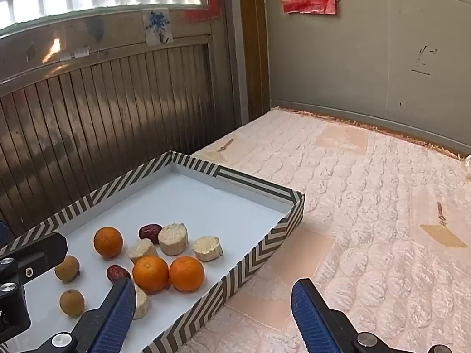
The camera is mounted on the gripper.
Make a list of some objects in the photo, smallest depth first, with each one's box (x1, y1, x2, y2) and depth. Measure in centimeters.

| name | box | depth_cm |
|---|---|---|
| beige cylindrical chunk | [134, 285, 150, 319] | 22.6 |
| small orange fruit | [169, 256, 205, 292] | 23.6 |
| small orange fruit | [132, 256, 170, 293] | 23.7 |
| dried red date | [106, 265, 131, 284] | 25.2 |
| beige cylindrical chunk | [193, 236, 223, 262] | 26.8 |
| beige cylindrical chunk | [128, 239, 157, 263] | 27.0 |
| small orange fruit | [93, 227, 123, 259] | 27.4 |
| beige cylindrical chunk | [158, 223, 188, 256] | 28.0 |
| dried red date | [138, 224, 162, 246] | 29.4 |

